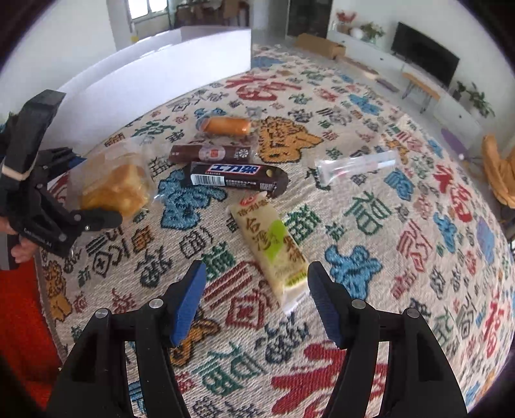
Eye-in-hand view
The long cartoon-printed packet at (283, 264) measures 0.032 metres across.
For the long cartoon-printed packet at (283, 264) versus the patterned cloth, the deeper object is the patterned cloth.
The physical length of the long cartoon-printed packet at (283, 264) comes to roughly 0.093 metres.
